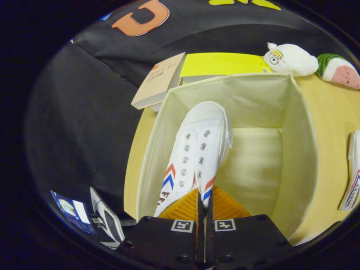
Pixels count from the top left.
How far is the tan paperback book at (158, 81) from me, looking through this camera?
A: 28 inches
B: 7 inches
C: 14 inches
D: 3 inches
C: 14 inches
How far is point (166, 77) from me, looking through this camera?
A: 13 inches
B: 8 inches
A: 13 inches
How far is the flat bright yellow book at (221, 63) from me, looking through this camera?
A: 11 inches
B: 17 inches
A: 11 inches
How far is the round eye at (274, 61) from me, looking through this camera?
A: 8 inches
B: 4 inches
A: 8 inches
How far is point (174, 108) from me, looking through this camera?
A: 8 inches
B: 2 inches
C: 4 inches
A: 8 inches
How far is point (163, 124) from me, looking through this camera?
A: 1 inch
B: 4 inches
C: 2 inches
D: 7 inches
D: 7 inches
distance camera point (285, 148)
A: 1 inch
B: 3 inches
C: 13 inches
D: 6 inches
D: 6 inches
